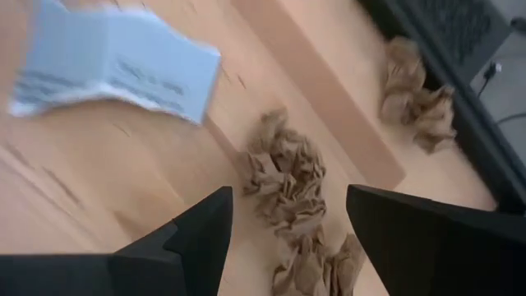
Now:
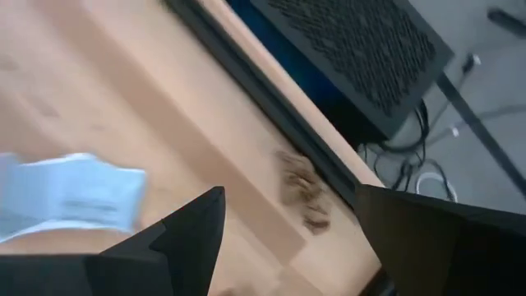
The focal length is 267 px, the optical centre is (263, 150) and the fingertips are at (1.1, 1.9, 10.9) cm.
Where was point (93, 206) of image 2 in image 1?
[152, 79]
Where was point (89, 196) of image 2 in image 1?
[147, 66]
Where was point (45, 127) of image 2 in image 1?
out of view
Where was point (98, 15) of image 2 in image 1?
out of view
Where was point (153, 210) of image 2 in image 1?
[226, 103]
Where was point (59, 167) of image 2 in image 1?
[113, 19]
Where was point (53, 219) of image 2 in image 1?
[101, 83]
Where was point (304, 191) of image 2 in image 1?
[410, 103]
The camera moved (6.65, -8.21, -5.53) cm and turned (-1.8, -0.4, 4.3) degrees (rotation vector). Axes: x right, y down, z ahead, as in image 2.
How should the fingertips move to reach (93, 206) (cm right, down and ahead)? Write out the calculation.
Same point in image 1: (152, 79)
Lens distortion: small
Corrected for the turn = (152, 79) rotated by (1.8, 0.4, -4.3) degrees = (148, 79)
Disparity in y = 79 − 206 = -127 px
Pixels from centre = 79 − 150 = -71 px
Depth = (focal length × move down − pixels from centre × move ahead) ÷ disparity = (267 × (-8.21) − (-71) × (-5.53)) ÷ (-127) = (-2192.07 − 392.63) ÷ (-127) = -2584.7 ÷ (-127) = 20.4 cm
Right of the camera ≈ -13.2 cm
Down from the camera ≈ 4.3 cm
From the fingertips = (right, down, depth) − fingertips = (-13.2, 4.3, 20.4) − (1.1, 1.9, 10.9) = (-14.3, 2.4, 9.5) cm
If I closed now, would that point be between the fingertips? no
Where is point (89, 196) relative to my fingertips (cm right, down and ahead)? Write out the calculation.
Same point in image 1: (147, 66)
Lens distortion: small
Corrected for the turn = (147, 66) rotated by (1.8, 0.4, -4.3) degrees = (142, 66)
Disparity in y = 66 − 196 = -130 px
Pixels from centre = 66 − 150 = -84 px
Depth = (focal length × move down − pixels from centre × move ahead) ÷ disparity = (267 × (-8.21) − (-84) × (-5.53)) ÷ (-130) = (-2192.07 − 464.52) ÷ (-130) = -2656.59 ÷ (-130) = 20.4 cm
Right of the camera ≈ -13.5 cm
Down from the camera ≈ 3.6 cm
From the fingertips = (right, down, depth) − fingertips = (-13.5, 3.6, 20.4) − (1.1, 1.9, 10.9) = (-14.6, 1.7, 9.5) cm
If I closed now, would that point be between the fingertips? no
